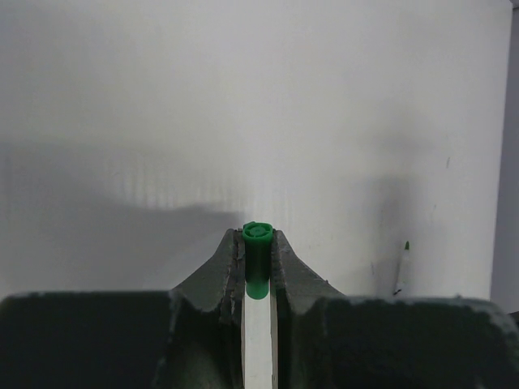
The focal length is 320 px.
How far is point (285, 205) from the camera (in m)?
0.180
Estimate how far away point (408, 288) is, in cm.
28.1
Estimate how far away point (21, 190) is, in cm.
10.5
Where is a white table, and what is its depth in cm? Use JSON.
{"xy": [244, 97], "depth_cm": 15.6}
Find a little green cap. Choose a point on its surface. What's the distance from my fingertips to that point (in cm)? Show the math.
Where the fingertips would meet: pixel (260, 236), depth ≈ 14.9 cm
Little green cap: pixel (258, 254), depth ≈ 12.8 cm
Forward = object depth - fingertip depth = 12.8 - 14.9 = -2.1 cm
Right of the fingertips ≈ -0.1 cm
Down from the fingertips ≈ 0.5 cm
Total distance = √(forward² + right² + down²) = √((-2.1)² + (-0.1)² + 0.5²) = 2.2 cm
